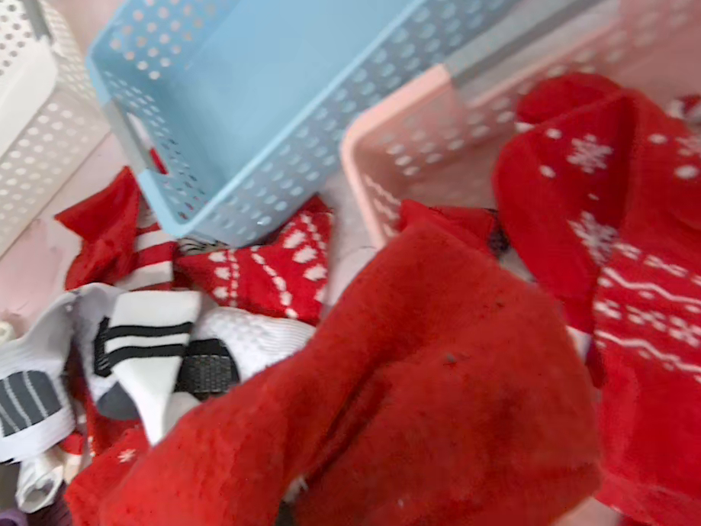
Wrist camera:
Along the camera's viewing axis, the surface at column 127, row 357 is 13.0 inches out.
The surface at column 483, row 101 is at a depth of 11.7 inches.
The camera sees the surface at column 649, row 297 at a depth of 9.7 inches.
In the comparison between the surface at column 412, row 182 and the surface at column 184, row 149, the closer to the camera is the surface at column 412, row 182.
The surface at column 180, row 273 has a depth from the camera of 15.5 inches.
